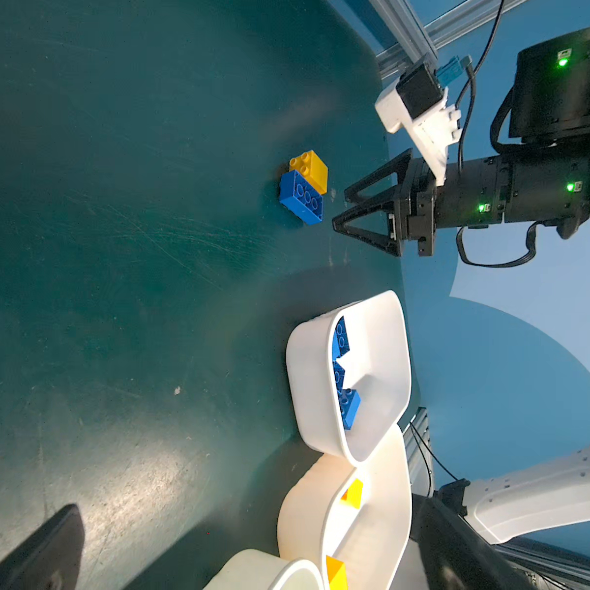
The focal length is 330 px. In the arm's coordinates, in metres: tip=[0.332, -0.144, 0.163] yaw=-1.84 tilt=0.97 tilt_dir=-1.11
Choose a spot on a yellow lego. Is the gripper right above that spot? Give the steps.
Yellow lego: at (307, 164)
Spot straight below the gripper: (54, 435)
Offset right in the picture: about 0.234 m
Offset up in the picture: about 0.248 m
Picture right, in the arm's axes = (cos(yaw), sin(yaw)) = (cos(-1.84), sin(-1.84)) = (-0.266, -0.964)
Picture up, in the arm's axes = (-sin(yaw), cos(yaw)) = (0.964, -0.266)
Move = offset right * picture right + offset up * picture up = 0.234 * (-0.266, -0.964) + 0.248 * (0.964, -0.266) = (0.177, -0.292) m
Goal = tip + move = (0.332, -0.144) + (0.177, -0.292) = (0.509, -0.436) m
Distance to move = sqrt(0.177^2 + (-0.292)^2) = 0.341 m
Lined up (within 0.02 m)? 0.341 >= 0.02, so no
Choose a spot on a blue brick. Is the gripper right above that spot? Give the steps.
Blue brick: at (301, 197)
Spot straight below the gripper: (54, 435)
Offset right in the picture: about 0.231 m
Offset up in the picture: about 0.212 m
Picture right, in the arm's axes = (cos(yaw), sin(yaw)) = (cos(-1.84), sin(-1.84)) = (-0.266, -0.964)
Picture up, in the arm's axes = (-sin(yaw), cos(yaw)) = (0.964, -0.266)
Move = offset right * picture right + offset up * picture up = 0.231 * (-0.266, -0.964) + 0.212 * (0.964, -0.266) = (0.143, -0.279) m
Goal = tip + move = (0.332, -0.144) + (0.143, -0.279) = (0.475, -0.423) m
Distance to move = sqrt(0.143^2 + (-0.279)^2) = 0.314 m
Lined up (within 0.02 m)? 0.314 >= 0.02, so no
